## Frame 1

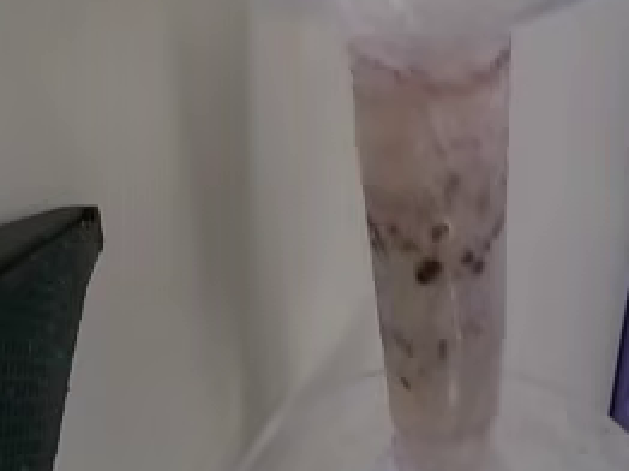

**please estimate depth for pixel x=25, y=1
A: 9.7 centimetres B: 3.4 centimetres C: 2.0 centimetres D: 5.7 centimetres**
A

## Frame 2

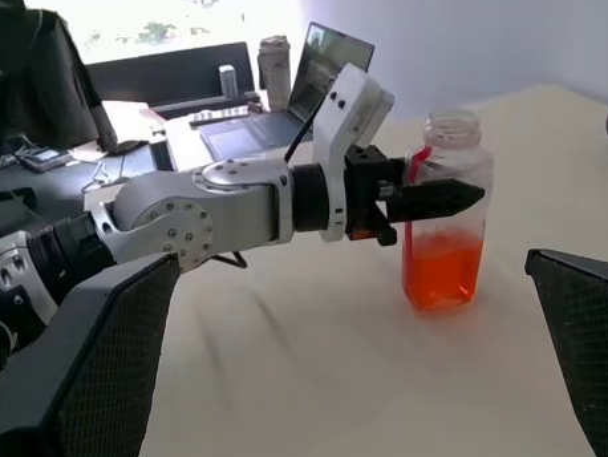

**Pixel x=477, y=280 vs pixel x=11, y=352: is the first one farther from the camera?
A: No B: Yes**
B

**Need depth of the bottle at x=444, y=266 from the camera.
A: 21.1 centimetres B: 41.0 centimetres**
B

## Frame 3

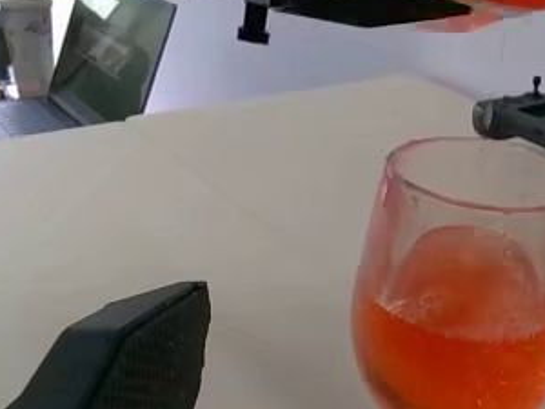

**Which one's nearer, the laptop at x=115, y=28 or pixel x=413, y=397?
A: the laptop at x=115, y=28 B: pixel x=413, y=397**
B

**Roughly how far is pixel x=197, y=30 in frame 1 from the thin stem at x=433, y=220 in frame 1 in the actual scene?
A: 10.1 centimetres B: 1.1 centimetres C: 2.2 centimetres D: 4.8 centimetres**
D

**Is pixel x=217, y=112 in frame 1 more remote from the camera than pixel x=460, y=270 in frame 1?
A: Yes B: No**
A

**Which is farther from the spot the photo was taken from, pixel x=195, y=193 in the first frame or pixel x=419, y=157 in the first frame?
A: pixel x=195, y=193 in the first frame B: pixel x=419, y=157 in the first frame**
A

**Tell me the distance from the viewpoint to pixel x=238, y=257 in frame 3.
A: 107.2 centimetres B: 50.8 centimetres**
B

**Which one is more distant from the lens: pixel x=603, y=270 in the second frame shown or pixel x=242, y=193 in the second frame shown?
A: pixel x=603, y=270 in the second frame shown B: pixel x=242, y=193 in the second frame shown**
B

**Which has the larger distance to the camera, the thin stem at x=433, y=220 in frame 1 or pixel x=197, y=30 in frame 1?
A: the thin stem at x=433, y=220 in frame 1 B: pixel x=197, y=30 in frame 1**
B

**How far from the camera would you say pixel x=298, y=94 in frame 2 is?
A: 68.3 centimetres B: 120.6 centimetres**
B

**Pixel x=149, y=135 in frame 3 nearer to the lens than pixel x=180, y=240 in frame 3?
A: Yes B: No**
B

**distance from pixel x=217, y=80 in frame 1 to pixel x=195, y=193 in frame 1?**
1.6 centimetres

